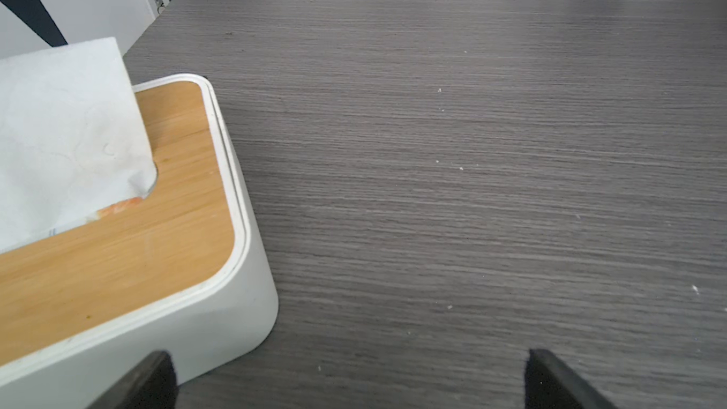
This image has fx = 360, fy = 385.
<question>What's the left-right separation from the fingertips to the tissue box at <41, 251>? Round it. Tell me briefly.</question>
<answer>Approximately 0.11 metres left.</answer>
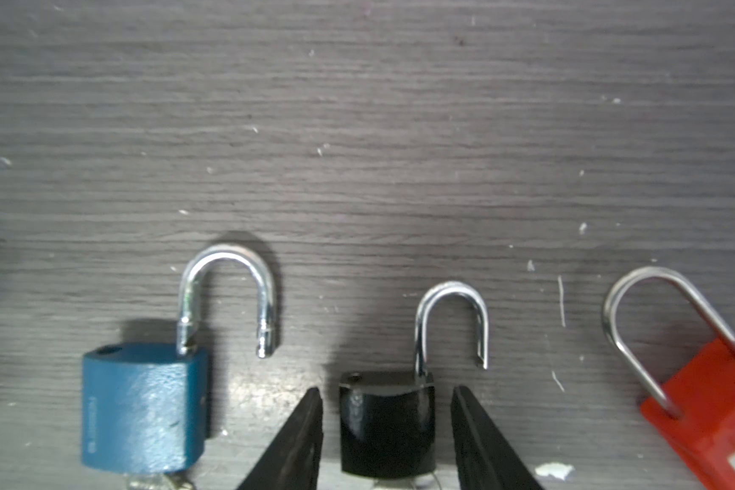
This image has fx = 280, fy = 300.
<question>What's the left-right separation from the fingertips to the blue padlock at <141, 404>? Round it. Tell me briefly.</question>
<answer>Approximately 0.08 metres left.</answer>
